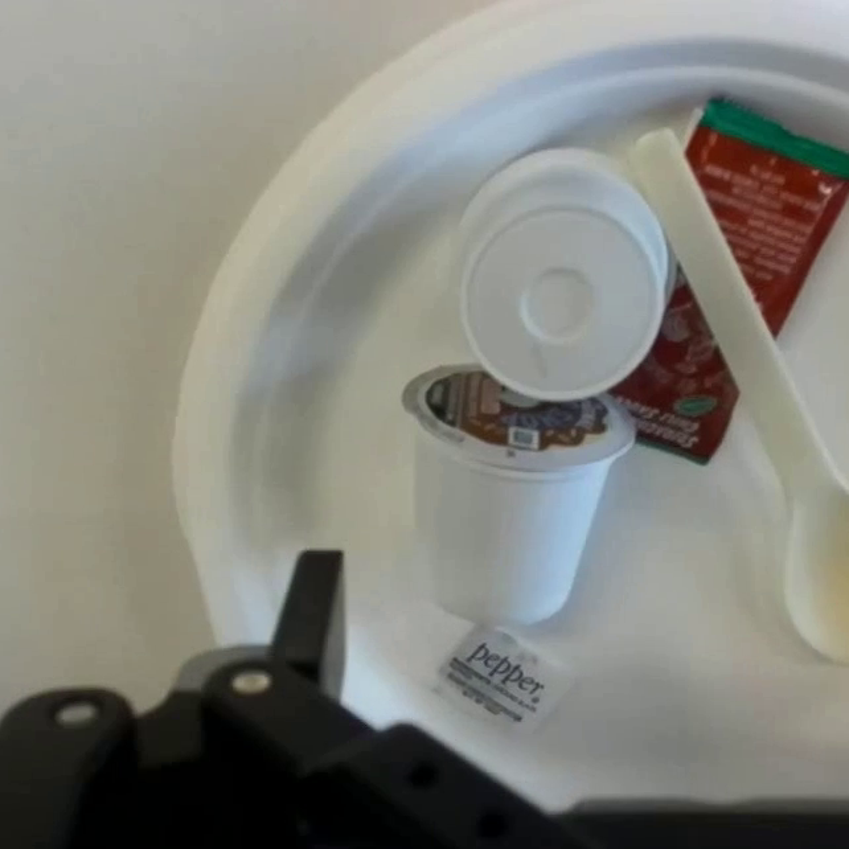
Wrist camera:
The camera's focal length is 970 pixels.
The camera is 22.6 cm above the table.
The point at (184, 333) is 0.0 cm above the table.
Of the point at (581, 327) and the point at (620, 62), the point at (620, 62) is lower.
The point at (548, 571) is 3.2 cm above the table.
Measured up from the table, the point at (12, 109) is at 0.0 cm.
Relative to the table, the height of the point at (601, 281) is 5.1 cm.
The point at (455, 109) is 1.6 cm above the table.
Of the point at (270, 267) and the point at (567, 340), the point at (567, 340) is higher.
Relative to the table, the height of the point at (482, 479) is 4.4 cm.
